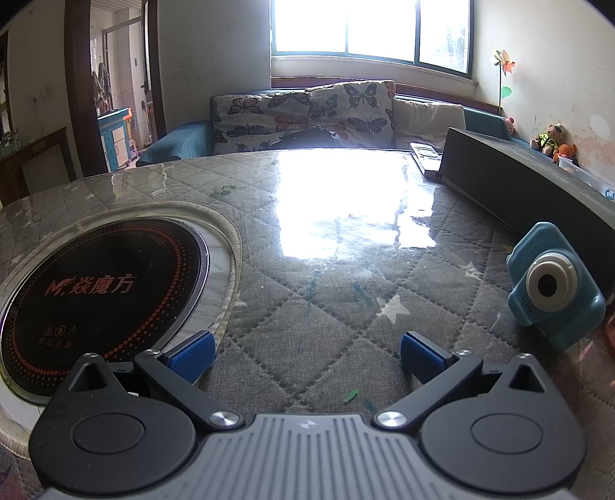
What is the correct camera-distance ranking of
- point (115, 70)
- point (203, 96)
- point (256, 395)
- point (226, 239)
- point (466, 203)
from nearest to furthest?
point (256, 395), point (226, 239), point (466, 203), point (203, 96), point (115, 70)

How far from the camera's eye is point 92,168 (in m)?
1.78

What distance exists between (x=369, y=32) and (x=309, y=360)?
9.186ft

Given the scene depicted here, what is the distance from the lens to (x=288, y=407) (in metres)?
0.13

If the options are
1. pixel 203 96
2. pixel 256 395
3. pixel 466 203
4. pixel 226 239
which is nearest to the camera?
pixel 256 395

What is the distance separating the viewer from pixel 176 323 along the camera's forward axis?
167 mm

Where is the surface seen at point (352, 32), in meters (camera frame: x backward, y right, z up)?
(-1.848, 0.401, 2.052)

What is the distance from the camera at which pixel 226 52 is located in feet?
4.67

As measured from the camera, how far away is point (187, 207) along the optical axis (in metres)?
0.29

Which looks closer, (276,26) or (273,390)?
(273,390)

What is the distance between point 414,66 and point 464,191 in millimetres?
2576

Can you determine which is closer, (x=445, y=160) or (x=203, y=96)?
(x=445, y=160)

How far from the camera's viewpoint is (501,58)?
4.701 ft

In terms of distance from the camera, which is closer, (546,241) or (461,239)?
(546,241)

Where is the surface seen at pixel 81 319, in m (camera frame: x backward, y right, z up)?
(-0.161, -0.164, -0.037)

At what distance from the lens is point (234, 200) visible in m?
0.30

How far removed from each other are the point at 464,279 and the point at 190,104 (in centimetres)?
195.3

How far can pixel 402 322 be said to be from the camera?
16.7 centimetres

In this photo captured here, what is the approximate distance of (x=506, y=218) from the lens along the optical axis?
267mm

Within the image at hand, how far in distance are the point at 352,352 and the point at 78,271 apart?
243 mm

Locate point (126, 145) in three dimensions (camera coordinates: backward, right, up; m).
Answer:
(-2.634, -2.084, 1.435)

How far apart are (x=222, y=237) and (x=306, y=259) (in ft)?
0.27

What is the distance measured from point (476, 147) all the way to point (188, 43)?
1.92 meters
